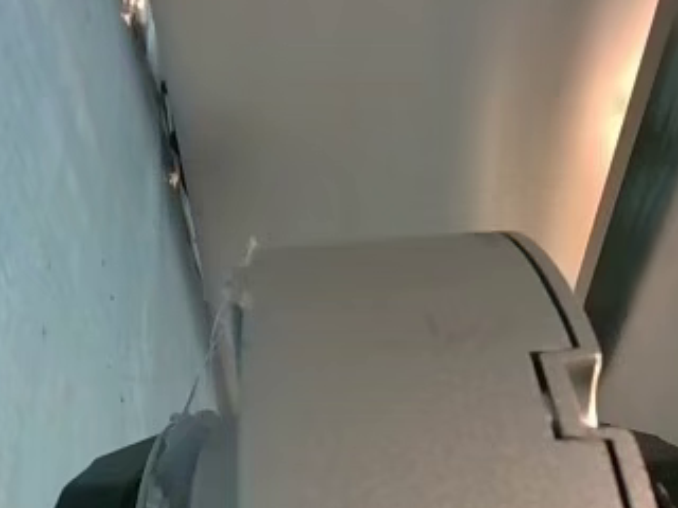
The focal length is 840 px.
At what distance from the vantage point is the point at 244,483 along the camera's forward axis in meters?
0.067

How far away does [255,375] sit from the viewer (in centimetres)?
7.5

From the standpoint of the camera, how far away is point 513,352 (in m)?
0.078

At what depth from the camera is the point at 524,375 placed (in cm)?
7.6

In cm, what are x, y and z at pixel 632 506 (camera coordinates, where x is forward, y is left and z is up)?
(6.8, -2.4, -2.1)

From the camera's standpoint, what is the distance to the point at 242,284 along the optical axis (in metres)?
0.088

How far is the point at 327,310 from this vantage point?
83mm

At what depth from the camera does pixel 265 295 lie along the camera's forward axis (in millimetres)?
85

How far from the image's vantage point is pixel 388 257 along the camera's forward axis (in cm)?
9.2

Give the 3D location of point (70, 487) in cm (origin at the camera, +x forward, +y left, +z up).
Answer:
(8.3, 2.8, -2.4)

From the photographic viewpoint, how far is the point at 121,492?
78mm
